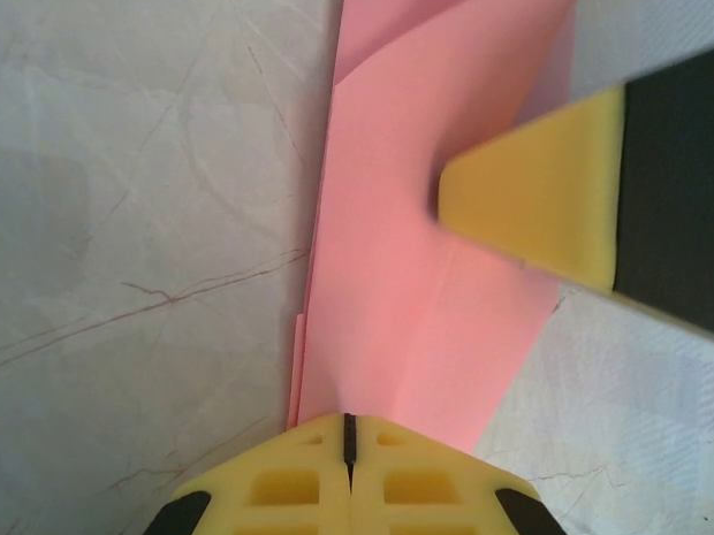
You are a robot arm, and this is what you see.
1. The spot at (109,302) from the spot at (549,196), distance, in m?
Somewhere around 0.08 metres.
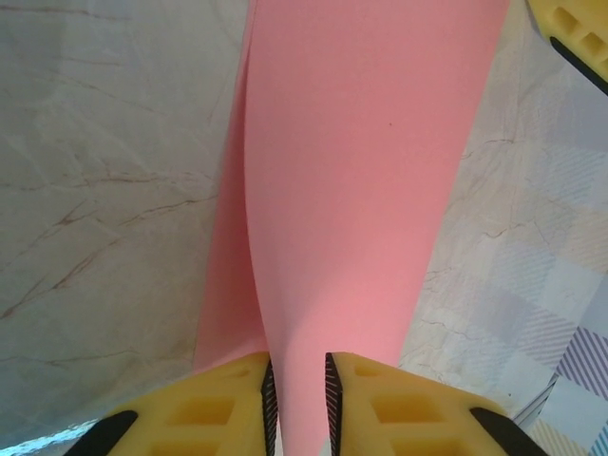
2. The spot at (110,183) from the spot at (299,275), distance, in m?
Somewhere around 0.06 metres.
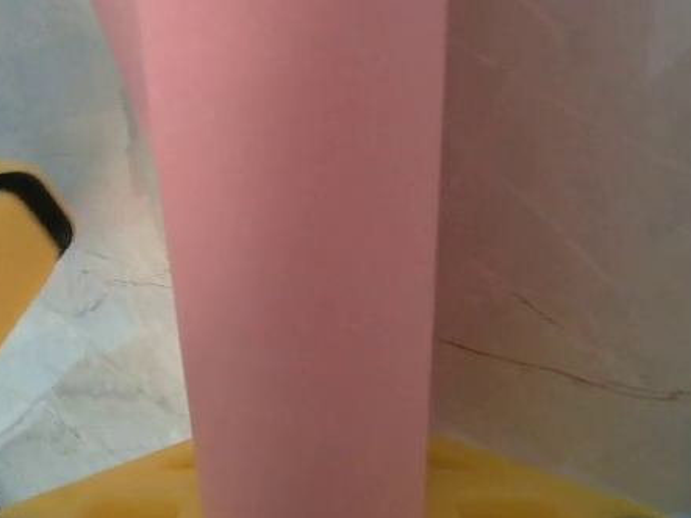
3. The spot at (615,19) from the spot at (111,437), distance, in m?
Somewhere around 0.19 metres.
